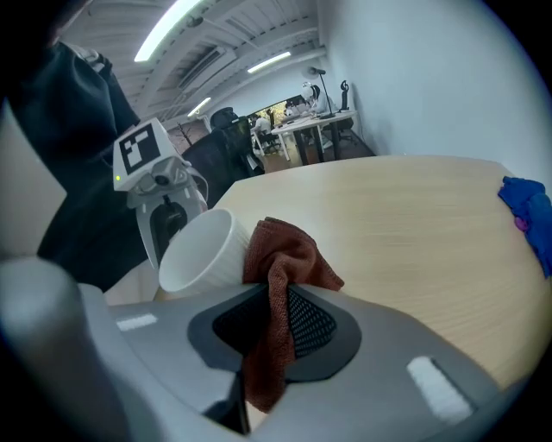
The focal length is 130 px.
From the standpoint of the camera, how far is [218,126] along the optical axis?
93.8cm

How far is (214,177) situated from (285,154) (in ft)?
7.240

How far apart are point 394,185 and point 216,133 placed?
0.995m

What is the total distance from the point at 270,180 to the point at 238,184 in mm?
148

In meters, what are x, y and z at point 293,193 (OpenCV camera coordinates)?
(0.036, -0.054, 0.280)

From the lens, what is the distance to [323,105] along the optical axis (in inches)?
70.68

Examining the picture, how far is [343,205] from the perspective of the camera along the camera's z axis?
20.4cm

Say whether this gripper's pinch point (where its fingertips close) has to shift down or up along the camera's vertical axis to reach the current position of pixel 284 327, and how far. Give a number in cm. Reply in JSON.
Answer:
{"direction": "down", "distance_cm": 3.6}

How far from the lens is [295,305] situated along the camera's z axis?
0.089 meters

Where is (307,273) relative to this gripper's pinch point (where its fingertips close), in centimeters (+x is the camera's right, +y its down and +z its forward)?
(3.5, -0.3, 0.7)

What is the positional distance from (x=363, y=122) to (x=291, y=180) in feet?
8.443

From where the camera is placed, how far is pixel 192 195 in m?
0.151

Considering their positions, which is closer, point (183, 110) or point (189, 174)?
point (189, 174)

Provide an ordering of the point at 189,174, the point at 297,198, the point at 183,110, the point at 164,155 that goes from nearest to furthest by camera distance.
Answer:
1. the point at 164,155
2. the point at 189,174
3. the point at 297,198
4. the point at 183,110

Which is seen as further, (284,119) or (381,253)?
(284,119)

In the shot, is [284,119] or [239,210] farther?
[284,119]

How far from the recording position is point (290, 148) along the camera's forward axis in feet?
10.606

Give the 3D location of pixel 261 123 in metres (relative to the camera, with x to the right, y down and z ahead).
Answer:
(-0.445, -2.719, 3.209)

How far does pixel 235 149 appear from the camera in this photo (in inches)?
43.39

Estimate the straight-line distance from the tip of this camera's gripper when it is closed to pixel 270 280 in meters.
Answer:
0.004

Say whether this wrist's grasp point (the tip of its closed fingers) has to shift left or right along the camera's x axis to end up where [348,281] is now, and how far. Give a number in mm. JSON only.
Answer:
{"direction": "right", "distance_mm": 85}

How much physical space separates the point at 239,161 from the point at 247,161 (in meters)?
0.112

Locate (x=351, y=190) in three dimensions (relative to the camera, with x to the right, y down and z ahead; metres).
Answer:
(0.139, -0.053, 0.223)

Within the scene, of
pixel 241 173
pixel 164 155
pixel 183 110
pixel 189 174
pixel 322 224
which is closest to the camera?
pixel 164 155

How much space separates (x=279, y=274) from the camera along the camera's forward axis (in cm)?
10.5

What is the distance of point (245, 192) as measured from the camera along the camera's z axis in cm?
37.6

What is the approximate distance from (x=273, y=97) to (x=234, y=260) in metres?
5.211
